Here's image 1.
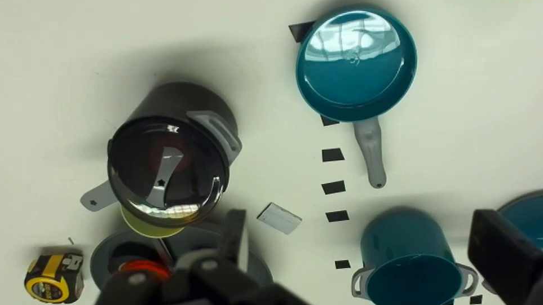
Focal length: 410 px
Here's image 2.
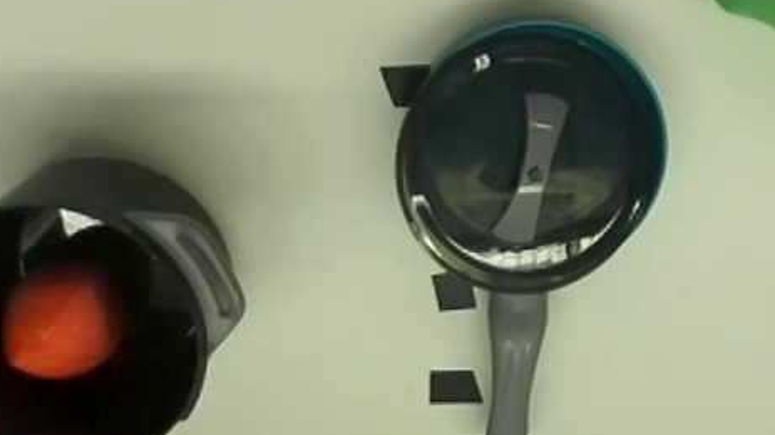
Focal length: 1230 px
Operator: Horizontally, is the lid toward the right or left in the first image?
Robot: Left
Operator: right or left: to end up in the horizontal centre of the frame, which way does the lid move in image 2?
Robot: Left
